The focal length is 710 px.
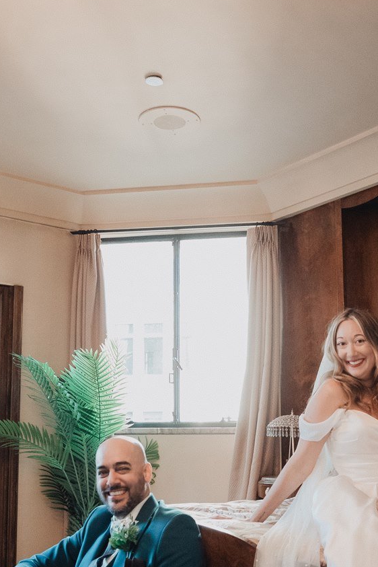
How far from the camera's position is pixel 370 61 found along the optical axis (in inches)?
156

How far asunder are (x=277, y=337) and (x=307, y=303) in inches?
15.5

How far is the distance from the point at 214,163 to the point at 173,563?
141 inches

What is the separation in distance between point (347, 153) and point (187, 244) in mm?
1668

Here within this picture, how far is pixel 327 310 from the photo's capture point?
514 centimetres

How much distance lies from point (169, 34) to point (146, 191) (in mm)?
2298

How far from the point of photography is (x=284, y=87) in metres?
4.25

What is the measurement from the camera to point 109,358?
17.6 feet

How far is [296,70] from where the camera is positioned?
13.3 feet

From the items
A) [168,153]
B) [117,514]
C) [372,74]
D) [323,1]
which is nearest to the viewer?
[117,514]

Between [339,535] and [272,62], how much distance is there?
8.77 feet

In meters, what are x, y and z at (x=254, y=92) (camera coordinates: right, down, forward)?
(0.39, -1.12, 4.31)

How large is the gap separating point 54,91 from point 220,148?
51.7 inches

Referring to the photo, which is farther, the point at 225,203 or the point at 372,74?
the point at 225,203

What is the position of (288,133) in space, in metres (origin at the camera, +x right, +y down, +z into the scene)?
(0.68, -1.00, 4.88)

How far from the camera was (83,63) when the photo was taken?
396cm

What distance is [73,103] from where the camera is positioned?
445cm

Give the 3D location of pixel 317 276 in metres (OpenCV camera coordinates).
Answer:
(0.96, -0.04, 5.29)

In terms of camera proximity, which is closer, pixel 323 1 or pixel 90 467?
pixel 323 1

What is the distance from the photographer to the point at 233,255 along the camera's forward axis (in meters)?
5.99

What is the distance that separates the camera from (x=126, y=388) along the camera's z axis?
5463mm

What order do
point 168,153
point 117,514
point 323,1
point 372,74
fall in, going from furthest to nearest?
point 168,153 > point 372,74 > point 323,1 > point 117,514

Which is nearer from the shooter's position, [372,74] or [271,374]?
[372,74]
